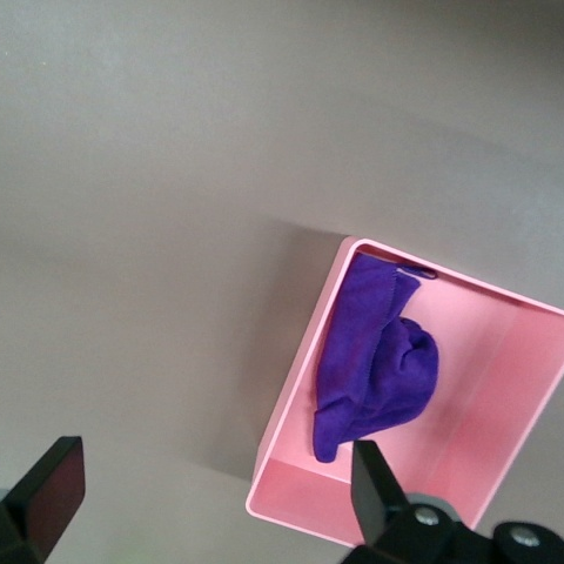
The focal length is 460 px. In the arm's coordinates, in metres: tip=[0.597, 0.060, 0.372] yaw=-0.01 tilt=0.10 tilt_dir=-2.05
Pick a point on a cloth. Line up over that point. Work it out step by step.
Cloth: pixel (380, 358)
Where the gripper would land: (255, 268)
Offset right in the image: about 0.139 m
Offset up in the image: about -0.097 m
Image right, in the arm's axes = (cos(yaw), sin(yaw)) = (cos(-0.01), sin(-0.01)) = (1.000, -0.010)
Image up, in the arm's axes = (-sin(yaw), cos(yaw)) = (0.010, 1.000)
Move = offset right * image right + offset up * image up = 0.139 * (1.000, -0.010) + (-0.097) * (0.010, 1.000) = (0.138, -0.098) m
Goal = tip + move = (0.597, 0.060) + (0.138, -0.098) = (0.735, -0.038) m
Length of the move = sqrt(0.138^2 + (-0.098)^2) = 0.169 m
Lined up to begin with (within 0.02 m)? 0.169 >= 0.02, so no
